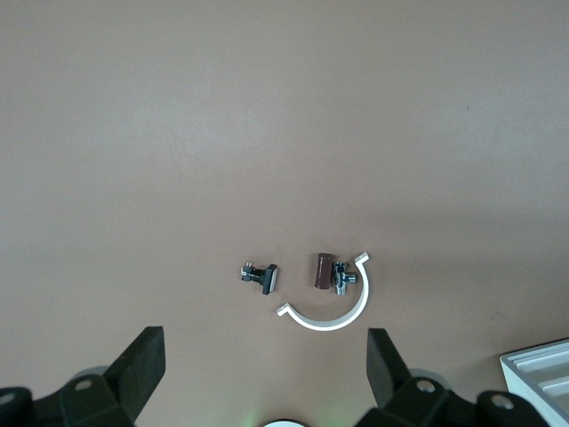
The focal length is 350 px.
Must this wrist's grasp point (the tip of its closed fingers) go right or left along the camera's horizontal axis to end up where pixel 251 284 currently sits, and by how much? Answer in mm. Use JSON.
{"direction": "left", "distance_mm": 59}

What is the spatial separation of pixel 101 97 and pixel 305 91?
367 millimetres

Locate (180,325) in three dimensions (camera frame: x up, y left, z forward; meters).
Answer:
(-0.213, 0.211, 0.680)

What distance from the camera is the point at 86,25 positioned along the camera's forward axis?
23.60 inches

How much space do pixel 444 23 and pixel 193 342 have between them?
0.734m

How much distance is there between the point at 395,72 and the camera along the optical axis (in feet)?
1.909

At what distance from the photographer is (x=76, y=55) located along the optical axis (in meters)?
0.609

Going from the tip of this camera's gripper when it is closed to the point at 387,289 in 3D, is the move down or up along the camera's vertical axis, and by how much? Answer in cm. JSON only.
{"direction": "down", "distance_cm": 7.3}

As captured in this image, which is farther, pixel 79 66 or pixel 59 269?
pixel 59 269

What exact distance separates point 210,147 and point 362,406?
58.6 centimetres

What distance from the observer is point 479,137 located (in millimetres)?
590

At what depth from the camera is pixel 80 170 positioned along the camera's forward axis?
0.642m

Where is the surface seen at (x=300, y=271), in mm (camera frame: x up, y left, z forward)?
(-102, -26, 648)

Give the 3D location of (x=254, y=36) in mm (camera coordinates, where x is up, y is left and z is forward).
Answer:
(309, 56, 586)

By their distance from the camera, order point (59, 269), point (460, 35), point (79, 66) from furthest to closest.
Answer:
1. point (59, 269)
2. point (79, 66)
3. point (460, 35)

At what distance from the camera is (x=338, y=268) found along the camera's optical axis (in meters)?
0.627

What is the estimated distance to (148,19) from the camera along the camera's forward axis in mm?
592

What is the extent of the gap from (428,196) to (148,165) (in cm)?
51.3

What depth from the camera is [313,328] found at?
643 mm

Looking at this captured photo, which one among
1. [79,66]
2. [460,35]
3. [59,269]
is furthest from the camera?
[59,269]

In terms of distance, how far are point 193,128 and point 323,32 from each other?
10.95 inches

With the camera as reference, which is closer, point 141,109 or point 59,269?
point 141,109

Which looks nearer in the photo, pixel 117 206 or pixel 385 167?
pixel 385 167

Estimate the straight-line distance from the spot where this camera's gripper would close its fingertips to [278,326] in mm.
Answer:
526

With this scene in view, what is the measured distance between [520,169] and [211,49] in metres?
0.577

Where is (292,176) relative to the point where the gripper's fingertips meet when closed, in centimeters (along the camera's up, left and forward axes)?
(13.5, -1.9, 45.7)

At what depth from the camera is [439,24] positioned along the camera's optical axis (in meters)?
0.566
